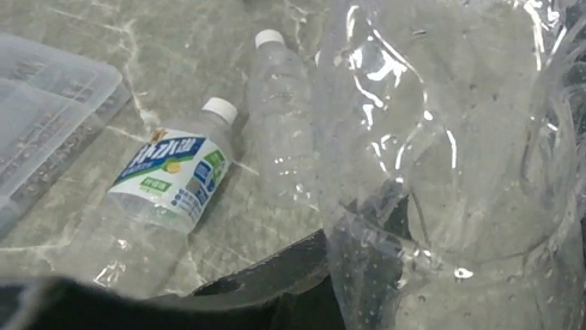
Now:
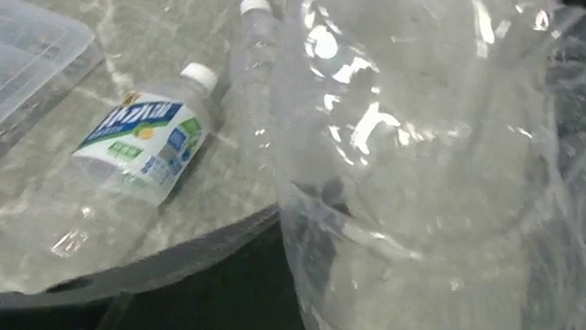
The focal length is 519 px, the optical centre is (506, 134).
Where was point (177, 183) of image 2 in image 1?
[204, 212]
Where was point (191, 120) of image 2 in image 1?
[214, 153]
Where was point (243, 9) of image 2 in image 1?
[258, 42]
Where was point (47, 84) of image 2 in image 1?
[82, 125]
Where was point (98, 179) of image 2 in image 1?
[132, 213]
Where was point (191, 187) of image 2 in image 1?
[217, 216]
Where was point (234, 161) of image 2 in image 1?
[256, 188]
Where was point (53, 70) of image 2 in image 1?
[86, 111]
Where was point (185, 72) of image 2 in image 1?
[206, 107]
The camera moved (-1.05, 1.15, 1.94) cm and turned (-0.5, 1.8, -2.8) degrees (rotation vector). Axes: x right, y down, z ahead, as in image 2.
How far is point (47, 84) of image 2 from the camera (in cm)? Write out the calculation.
Match in image 1: (82, 125)
Lens distortion: too large to triangulate
Depth by eye ≈ 46.5 cm
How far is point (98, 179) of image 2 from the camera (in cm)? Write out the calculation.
Match in image 1: (132, 213)
Lens distortion: too large to triangulate
Depth by eye ≈ 41.1 cm
